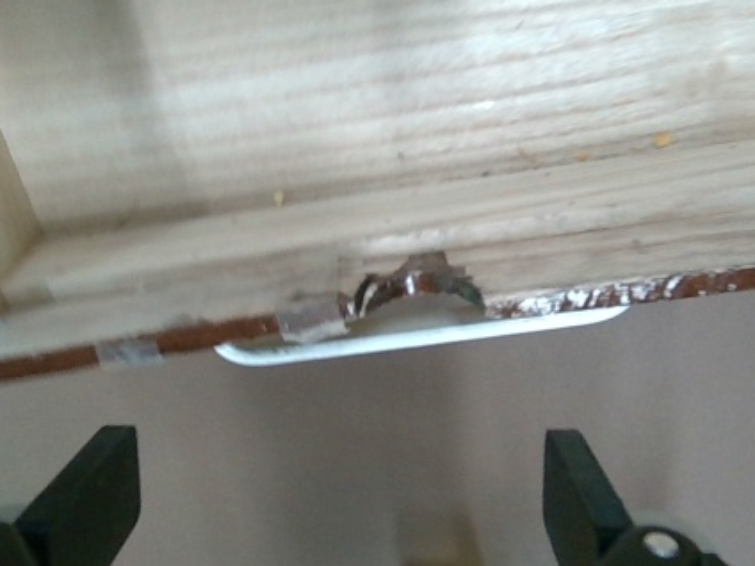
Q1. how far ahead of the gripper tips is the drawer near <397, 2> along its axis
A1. about 8.9 centimeters

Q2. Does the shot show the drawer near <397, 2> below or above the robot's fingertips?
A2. above

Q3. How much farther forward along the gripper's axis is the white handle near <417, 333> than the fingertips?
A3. about 9.3 centimeters

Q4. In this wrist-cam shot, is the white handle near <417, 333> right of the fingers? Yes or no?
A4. yes

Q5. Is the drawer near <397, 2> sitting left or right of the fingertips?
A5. right

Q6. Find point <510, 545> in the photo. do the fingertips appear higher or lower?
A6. higher

